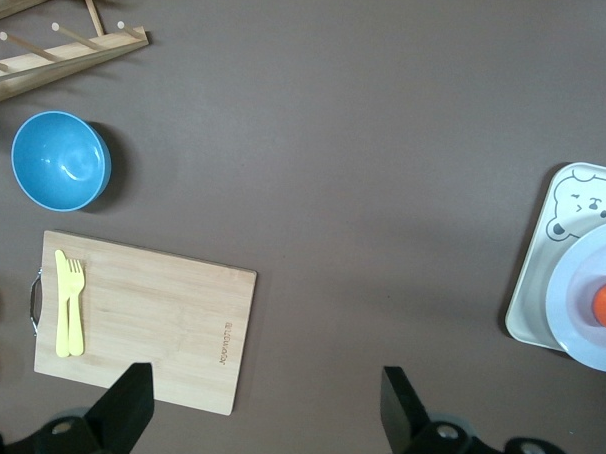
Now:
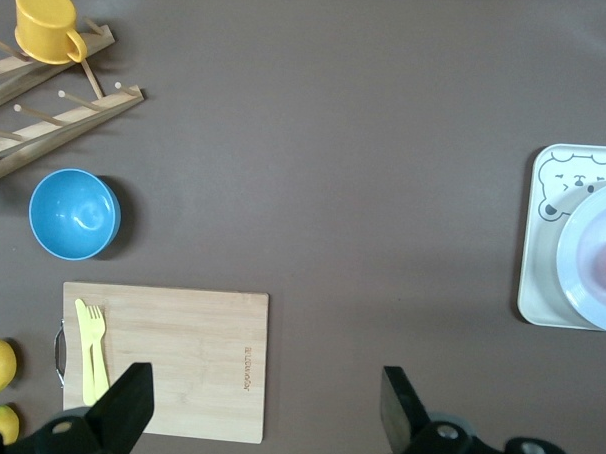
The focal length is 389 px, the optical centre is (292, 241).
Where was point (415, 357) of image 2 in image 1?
[394, 355]
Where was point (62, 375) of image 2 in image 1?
[36, 323]
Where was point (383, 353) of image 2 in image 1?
[363, 346]
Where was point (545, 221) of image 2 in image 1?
[550, 240]
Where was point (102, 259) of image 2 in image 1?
[87, 212]
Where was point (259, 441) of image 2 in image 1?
[228, 413]
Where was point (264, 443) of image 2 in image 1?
[233, 415]
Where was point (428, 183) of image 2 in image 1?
[439, 183]
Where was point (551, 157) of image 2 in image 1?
[571, 175]
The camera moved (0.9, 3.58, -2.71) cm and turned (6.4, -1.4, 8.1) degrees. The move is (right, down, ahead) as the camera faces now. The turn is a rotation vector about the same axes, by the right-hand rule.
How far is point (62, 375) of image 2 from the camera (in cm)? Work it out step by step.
Same point in image 1: (36, 323)
Lens distortion: small
Without the rotation = (36, 323) rotated by (-6.4, 1.4, -8.1) degrees = (58, 404)
Parallax in y = 404 − 375 = 29 px
Pixels from centre = 404 − 241 = 163 px
Depth = (focal length × move down − pixels from centre × move ahead) / parallax = (389 × 3.58 − 163 × (-2.71)) / 29 = (1392.62 − (-441.73)) / 29 = 1834.35 / 29 = 63.3 cm
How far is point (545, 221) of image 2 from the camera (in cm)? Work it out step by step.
Same point in image 1: (550, 240)
Lens distortion: small
Without the rotation = (550, 240) rotated by (-6.4, 1.4, -8.1) degrees = (564, 246)
Parallax in y = 246 − 221 = 25 px
Pixels from centre = 246 − 241 = 5 px
Depth = (focal length × move down − pixels from centre × move ahead) / parallax = (389 × 3.58 − 5 × (-2.71)) / 25 = (1392.62 − (-13.55)) / 25 = 1406.17 / 25 = 56.2 cm
